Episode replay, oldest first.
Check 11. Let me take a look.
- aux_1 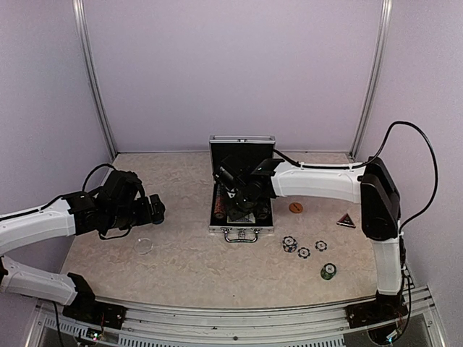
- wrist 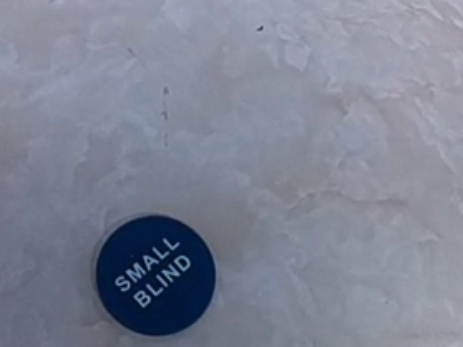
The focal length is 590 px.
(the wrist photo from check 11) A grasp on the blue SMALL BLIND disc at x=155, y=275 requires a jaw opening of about 0.048m.
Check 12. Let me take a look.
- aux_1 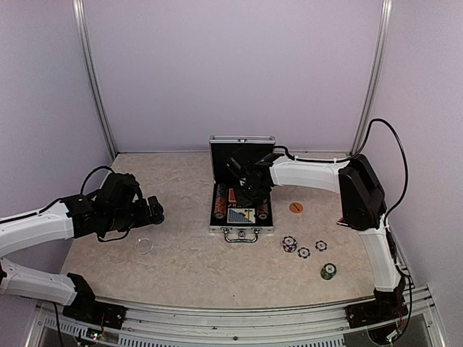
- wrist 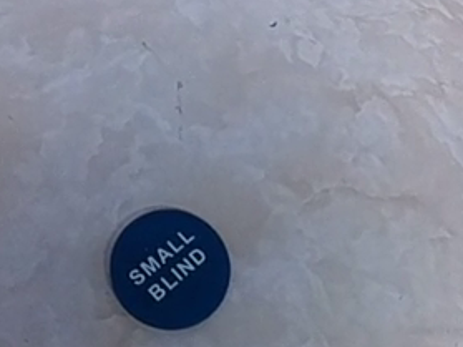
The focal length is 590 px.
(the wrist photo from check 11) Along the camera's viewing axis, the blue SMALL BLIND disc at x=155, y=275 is 0.230m out.
